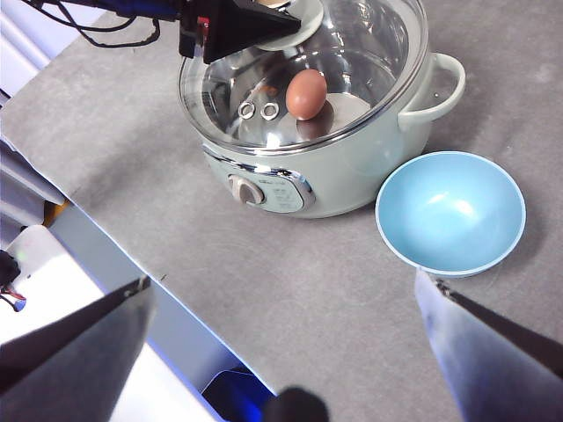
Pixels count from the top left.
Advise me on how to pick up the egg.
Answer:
Close the gripper slowly around its middle with light force, since the shell could crack, and lift it clear of the rim.
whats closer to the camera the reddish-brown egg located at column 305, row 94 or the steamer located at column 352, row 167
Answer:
When the reddish-brown egg located at column 305, row 94 and the steamer located at column 352, row 167 are compared by distance to the camera, the closer is the steamer.
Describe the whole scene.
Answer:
A pale pot-like appliance with a front dial and a side handle sits on a grey tabletop, with a brown egg inside it. A light blue bowl stands to its right, and a dark gripper reaches in from the top holding something white. The jaws of the gripper carrying the camera show at the lower left and right edges.
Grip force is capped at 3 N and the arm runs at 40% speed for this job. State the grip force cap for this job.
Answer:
The grip force is capped at 3 N.
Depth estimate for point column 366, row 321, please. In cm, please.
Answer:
The depth of point column 366, row 321 is 36.9 cm.
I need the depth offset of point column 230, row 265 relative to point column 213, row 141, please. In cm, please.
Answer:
The distance from the camera to point column 230, row 265 minus the distance to point column 213, row 141 comes out to 8.2 cm.
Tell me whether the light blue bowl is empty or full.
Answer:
The light blue bowl is empty.
